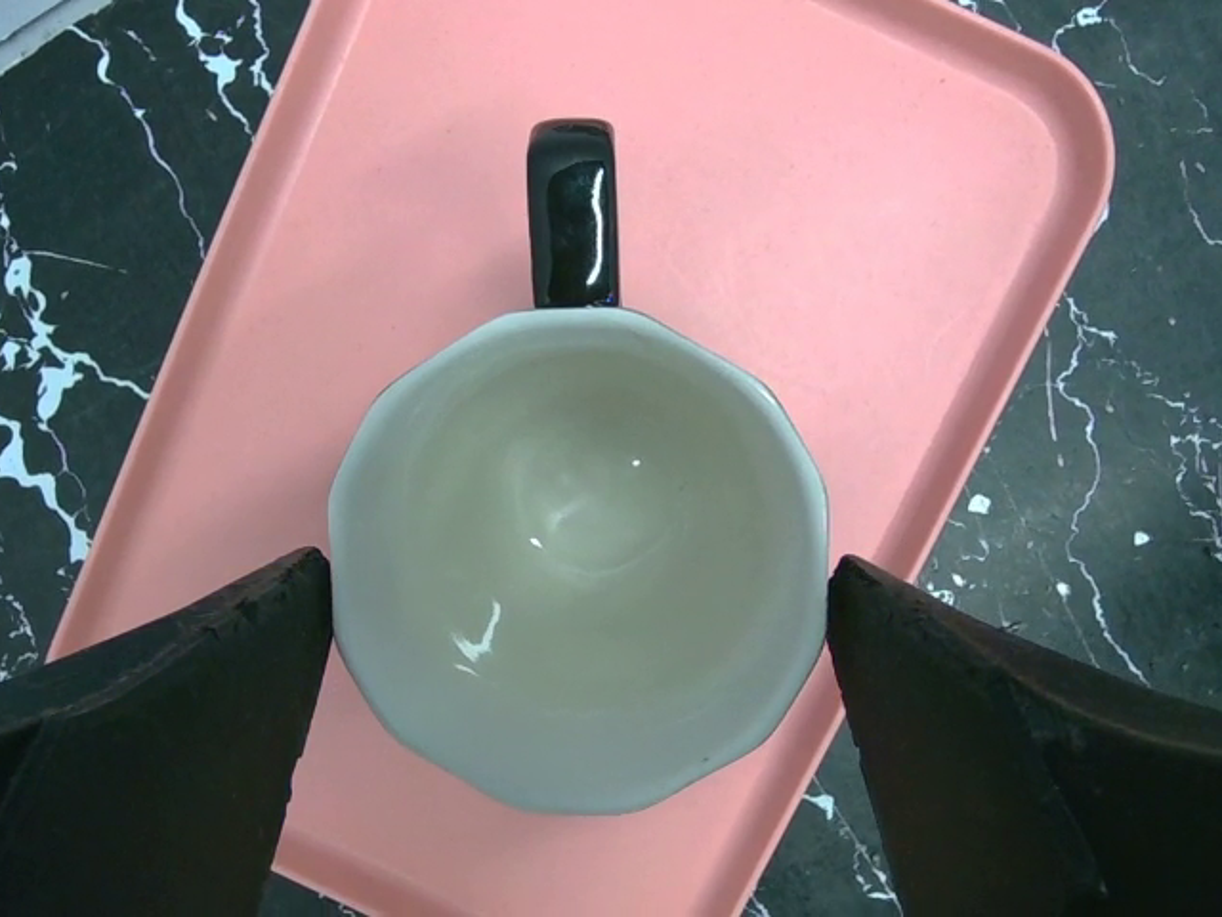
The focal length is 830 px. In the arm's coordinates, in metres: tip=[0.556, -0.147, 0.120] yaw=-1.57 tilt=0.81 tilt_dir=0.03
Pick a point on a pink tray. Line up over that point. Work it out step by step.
Pink tray: at (865, 142)
Spot straight below the gripper: (579, 556)
Error right in the image ≈ 0.077 m
Error up in the image ≈ 0.103 m
Image right, in the arm's axes = (cos(yaw), sin(yaw)) = (cos(-1.57), sin(-1.57)) = (0.001, -1.000)
Image up, in the arm's axes = (-sin(yaw), cos(yaw)) = (1.000, 0.001)
Move = error right × image right + error up × image up = 0.077 × (0.001, -1.000) + 0.103 × (1.000, 0.001) = (0.103, -0.077) m
New position = tip + move = (0.556, -0.147) + (0.103, -0.077) = (0.659, -0.224) m
Length of the move = √(0.103² + (-0.077)²) = 0.129 m
Already lined up (within 0.02 m)? 0.129 ≥ 0.02, so no
